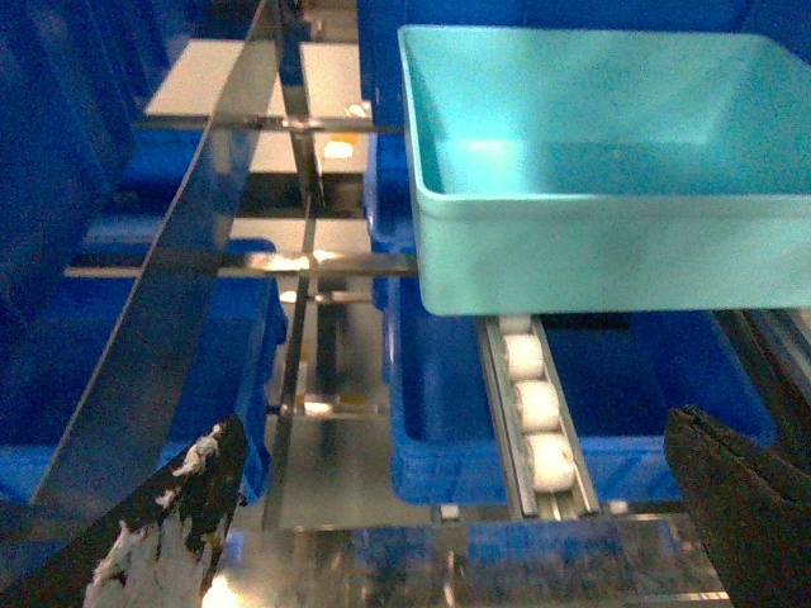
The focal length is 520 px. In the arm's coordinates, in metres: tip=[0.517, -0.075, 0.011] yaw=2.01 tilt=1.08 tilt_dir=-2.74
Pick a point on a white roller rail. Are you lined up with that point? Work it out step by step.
White roller rail: pixel (532, 405)
Spot straight below the gripper: (417, 540)
Gap right in the picture ≈ 0.068 m
Gap up in the picture ≈ 0.073 m
Picture right, in the arm's axes = (cos(yaw), sin(yaw)) = (cos(2.01), sin(2.01)) = (-0.425, 0.905)
Picture up, in the arm's axes = (-sin(yaw), cos(yaw)) = (-0.905, -0.425)
Move = gap right × picture right + gap up × picture up = 0.068 × (-0.425, 0.905) + 0.073 × (-0.905, -0.425) = (-0.095, 0.031) m
New position = tip + move = (0.517, -0.075) + (-0.095, 0.031) = (0.422, -0.044) m
Distance to move = √((-0.095)² + 0.031²) = 0.100 m
Lined up (within 0.02 m)? 0.100 ≥ 0.02, so no
